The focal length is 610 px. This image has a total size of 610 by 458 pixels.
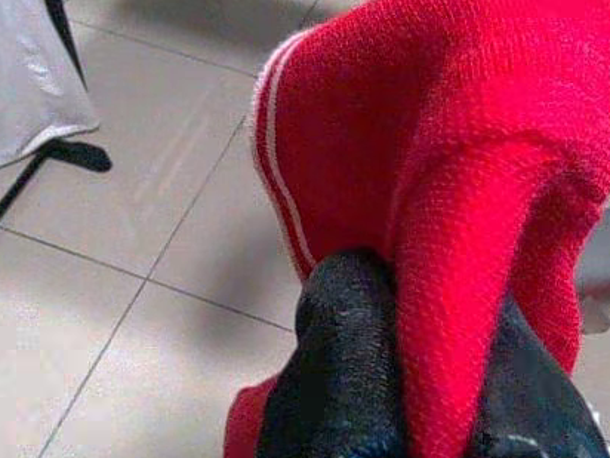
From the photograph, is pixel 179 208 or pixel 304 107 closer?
pixel 304 107

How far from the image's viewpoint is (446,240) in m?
0.062

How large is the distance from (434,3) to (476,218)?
3.1 cm

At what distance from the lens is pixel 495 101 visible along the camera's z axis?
2.52 inches

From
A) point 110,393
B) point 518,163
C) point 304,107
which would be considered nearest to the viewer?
point 518,163

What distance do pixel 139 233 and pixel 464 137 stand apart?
109.2 centimetres

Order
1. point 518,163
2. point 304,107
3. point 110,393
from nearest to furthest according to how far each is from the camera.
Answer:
point 518,163, point 304,107, point 110,393

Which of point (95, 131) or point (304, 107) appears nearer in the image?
point (304, 107)

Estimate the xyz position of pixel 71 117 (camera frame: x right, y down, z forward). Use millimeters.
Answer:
(-442, -210, 1186)

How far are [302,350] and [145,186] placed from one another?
1.143 metres

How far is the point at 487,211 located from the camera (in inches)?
2.45

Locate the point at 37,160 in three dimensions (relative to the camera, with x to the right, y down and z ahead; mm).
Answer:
(-501, -127, 1175)

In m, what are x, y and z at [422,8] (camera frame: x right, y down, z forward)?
(0.015, -0.028, 0.077)

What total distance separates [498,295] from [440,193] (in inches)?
0.49

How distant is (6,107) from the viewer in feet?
3.517

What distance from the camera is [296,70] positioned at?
0.319ft

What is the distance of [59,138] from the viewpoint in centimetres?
120.0

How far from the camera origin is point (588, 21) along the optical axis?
0.072 m

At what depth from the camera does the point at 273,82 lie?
10.3 cm

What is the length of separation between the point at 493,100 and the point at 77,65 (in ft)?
4.285

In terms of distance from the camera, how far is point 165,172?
1.189 metres

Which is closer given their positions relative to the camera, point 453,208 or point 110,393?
point 453,208

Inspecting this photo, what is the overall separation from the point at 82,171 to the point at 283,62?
1.155m
